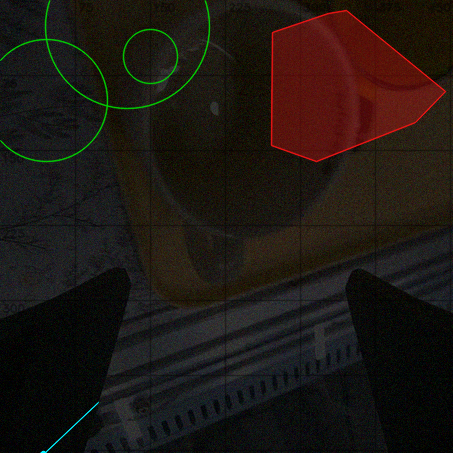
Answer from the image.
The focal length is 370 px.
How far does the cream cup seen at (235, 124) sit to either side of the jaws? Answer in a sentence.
It comes to 0.2 cm to the left.
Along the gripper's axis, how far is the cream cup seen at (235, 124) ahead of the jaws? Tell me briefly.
10.3 cm more.
